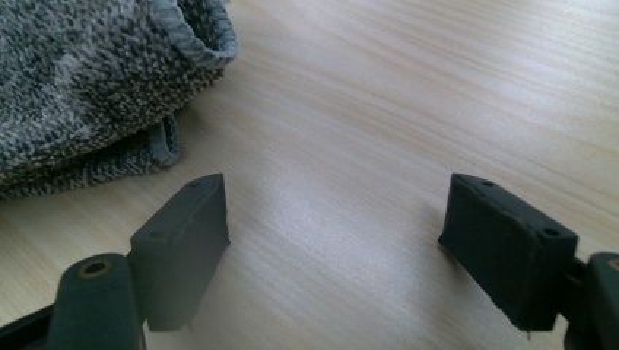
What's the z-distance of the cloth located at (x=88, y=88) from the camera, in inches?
3.0 in.
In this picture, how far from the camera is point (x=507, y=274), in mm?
68 mm.
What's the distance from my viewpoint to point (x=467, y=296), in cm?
9.6 cm.
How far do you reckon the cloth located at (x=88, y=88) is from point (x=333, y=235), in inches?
3.1 in.
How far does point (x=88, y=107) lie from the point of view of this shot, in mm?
79 mm.
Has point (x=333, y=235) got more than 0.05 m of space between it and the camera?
Yes.
